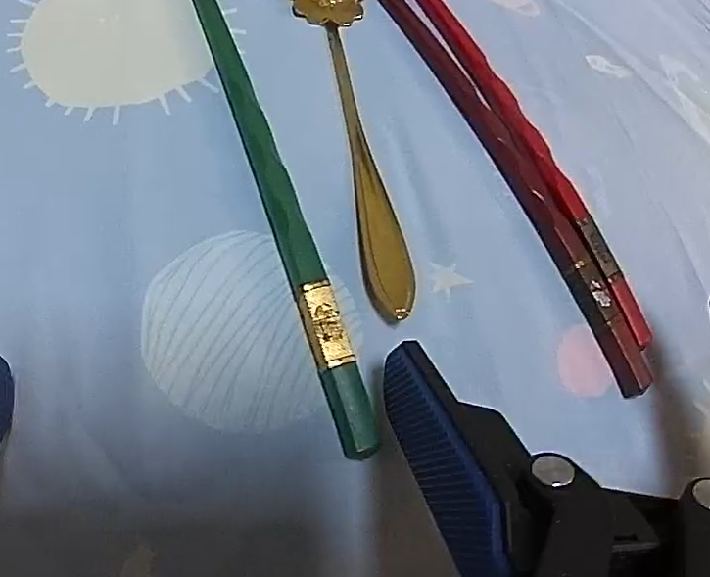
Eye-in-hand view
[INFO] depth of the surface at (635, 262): 17 centimeters
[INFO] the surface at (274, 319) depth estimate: 13 centimeters
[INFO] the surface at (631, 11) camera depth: 22 centimeters
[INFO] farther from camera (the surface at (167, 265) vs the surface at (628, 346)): The surface at (628, 346)
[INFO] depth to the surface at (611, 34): 21 centimeters
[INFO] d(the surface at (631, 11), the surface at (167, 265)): 22 centimeters
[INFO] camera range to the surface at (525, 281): 15 centimeters
